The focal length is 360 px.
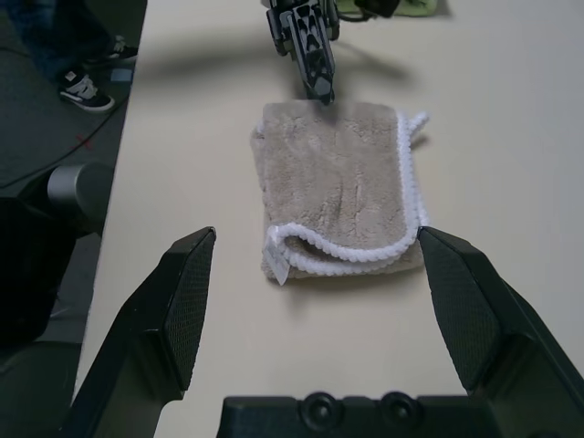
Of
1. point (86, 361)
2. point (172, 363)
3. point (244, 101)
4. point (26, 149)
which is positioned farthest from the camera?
point (26, 149)

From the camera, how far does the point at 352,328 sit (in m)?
0.264

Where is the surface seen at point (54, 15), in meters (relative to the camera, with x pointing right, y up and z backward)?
(-0.770, 0.672, -1.180)

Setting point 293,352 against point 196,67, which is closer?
point 293,352

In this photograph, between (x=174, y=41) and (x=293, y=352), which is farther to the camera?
(x=174, y=41)

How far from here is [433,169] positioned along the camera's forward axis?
0.319m

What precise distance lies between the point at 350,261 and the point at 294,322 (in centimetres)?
6.3

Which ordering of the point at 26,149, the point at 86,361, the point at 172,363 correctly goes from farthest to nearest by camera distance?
the point at 26,149, the point at 86,361, the point at 172,363

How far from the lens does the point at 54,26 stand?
119.3cm

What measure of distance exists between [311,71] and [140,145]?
0.176 meters

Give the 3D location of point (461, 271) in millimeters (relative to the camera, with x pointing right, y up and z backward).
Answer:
(47, -14, -96)

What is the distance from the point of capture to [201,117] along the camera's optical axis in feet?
1.199

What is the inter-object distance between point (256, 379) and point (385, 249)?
13.1 centimetres

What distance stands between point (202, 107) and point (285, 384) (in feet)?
0.905

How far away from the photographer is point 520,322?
0.076 metres

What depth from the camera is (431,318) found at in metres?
0.262

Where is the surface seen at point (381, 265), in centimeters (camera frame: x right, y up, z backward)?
(7.1, -3.5, -26.7)

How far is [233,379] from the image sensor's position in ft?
0.839

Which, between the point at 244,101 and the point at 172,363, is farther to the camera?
the point at 244,101

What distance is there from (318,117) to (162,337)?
0.269m

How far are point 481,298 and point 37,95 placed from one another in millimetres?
1794

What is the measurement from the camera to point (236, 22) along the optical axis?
436mm

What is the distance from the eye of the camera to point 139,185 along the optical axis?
12.81 inches
